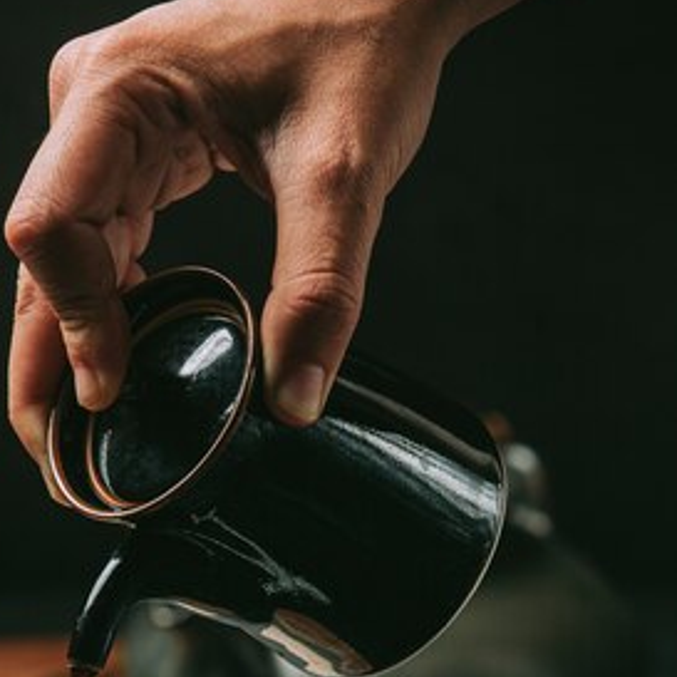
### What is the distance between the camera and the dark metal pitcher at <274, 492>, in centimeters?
64.2cm.

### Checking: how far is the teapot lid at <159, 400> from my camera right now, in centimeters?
65.2cm.

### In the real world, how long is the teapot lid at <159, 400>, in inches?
2.2in.

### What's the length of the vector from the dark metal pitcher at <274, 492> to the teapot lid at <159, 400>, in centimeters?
3.2cm.

